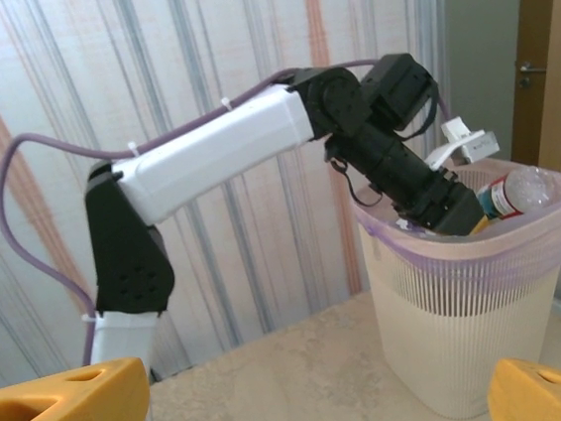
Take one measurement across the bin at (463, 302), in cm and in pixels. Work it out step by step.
Real span ≈ 24.1 cm
Edges: (377, 315), (553, 290)
Apparent span = √((553 - 377)² + (315 - 290)²) = 178 px
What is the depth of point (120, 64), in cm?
58.6
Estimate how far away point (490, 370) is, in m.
0.51
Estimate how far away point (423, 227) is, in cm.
43.8
